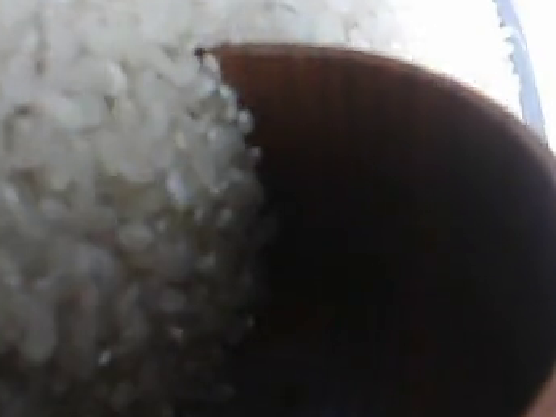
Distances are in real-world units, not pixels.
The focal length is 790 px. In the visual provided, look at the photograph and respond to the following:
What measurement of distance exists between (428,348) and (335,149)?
0.111ft

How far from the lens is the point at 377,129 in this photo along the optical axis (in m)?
0.11

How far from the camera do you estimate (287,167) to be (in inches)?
4.76

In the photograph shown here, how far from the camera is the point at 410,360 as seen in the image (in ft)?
0.41

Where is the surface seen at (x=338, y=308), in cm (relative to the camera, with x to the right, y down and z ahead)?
(1.0, 1.6, 12.9)

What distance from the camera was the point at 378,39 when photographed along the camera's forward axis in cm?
13.9

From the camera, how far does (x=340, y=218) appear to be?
0.12 meters

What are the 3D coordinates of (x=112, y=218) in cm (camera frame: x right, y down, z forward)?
(-2.2, 0.1, 10.2)

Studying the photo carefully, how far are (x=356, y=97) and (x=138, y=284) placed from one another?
0.04 meters

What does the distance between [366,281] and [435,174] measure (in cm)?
2.3

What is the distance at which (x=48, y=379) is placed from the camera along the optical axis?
9.8 cm

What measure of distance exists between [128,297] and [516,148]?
53 mm

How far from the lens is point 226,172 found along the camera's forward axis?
0.11m

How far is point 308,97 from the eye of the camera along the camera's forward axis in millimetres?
115

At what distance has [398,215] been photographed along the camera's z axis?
119 millimetres

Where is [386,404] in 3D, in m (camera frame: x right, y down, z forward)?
(0.017, 0.030, 0.124)
